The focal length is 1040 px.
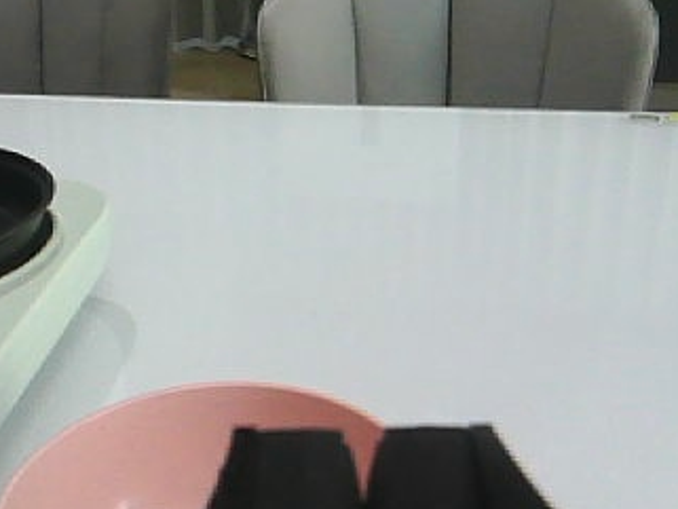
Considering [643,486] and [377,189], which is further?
[377,189]

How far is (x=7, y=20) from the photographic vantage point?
1619 millimetres

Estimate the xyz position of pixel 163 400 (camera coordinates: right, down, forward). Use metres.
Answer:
(-0.064, 0.053, 0.382)

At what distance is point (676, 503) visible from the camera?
0.428 meters

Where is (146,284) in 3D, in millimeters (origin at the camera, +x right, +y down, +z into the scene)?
(-109, 17, 594)

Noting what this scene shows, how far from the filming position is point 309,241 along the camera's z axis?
0.652m

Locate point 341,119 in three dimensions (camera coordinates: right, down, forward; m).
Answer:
(0.002, -0.114, 0.872)

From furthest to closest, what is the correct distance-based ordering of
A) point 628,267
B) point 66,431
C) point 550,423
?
1. point 628,267
2. point 550,423
3. point 66,431

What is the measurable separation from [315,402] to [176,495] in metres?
0.061

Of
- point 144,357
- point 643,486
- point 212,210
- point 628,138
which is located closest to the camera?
point 643,486

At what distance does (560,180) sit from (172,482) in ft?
1.497

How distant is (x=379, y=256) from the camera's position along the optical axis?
0.632 m

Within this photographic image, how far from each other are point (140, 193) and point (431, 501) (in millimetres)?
634

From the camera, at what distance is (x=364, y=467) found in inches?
14.55

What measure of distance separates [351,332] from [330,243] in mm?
112

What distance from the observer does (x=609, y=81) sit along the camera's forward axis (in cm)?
124.2

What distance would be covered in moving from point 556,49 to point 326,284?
2.553ft

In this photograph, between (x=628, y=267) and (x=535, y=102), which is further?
(x=535, y=102)

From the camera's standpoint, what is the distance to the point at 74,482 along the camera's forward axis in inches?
14.06

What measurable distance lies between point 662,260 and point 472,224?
4.77 inches

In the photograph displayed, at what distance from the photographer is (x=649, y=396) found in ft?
1.637

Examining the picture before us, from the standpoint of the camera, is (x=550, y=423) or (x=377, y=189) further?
(x=377, y=189)

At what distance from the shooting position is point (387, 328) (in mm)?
554
